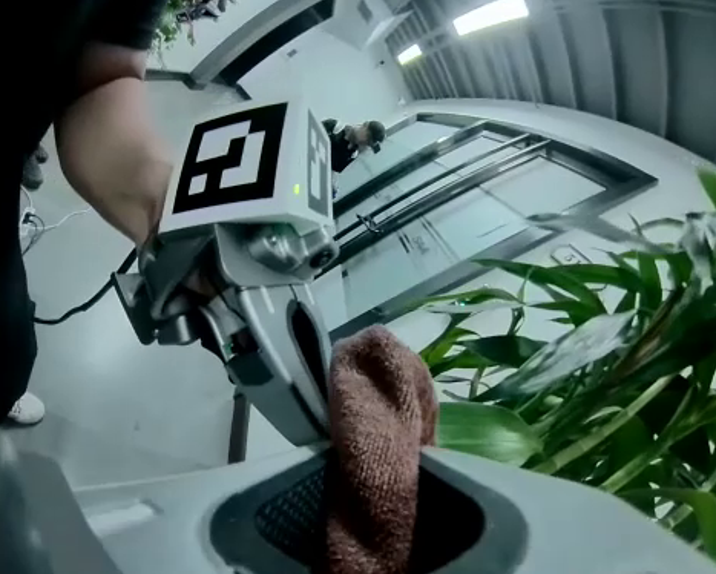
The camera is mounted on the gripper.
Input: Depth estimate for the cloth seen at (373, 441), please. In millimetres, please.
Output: 66
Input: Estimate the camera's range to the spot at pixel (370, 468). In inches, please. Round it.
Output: 2
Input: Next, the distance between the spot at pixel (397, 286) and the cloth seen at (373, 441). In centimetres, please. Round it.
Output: 116
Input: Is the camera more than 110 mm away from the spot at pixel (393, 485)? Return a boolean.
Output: false
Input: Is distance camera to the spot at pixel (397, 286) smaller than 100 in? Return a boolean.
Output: true
